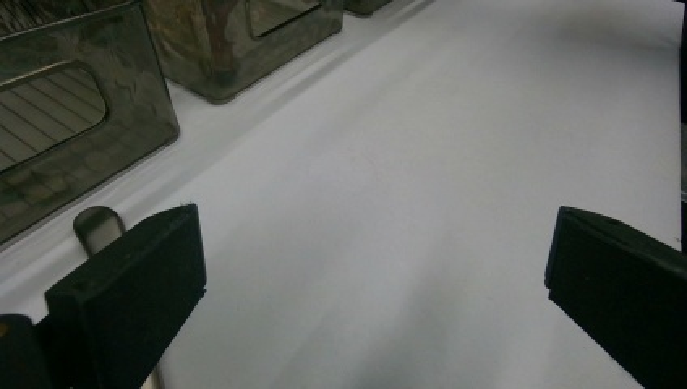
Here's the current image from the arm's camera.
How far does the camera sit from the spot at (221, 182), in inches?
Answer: 7.5 in.
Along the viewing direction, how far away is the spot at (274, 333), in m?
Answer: 0.142 m.
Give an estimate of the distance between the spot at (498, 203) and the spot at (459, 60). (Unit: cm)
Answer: 15.6 cm.
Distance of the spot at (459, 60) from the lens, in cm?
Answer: 29.7 cm.
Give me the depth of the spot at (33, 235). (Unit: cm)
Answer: 16.1 cm.
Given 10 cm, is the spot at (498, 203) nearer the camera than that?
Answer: No.
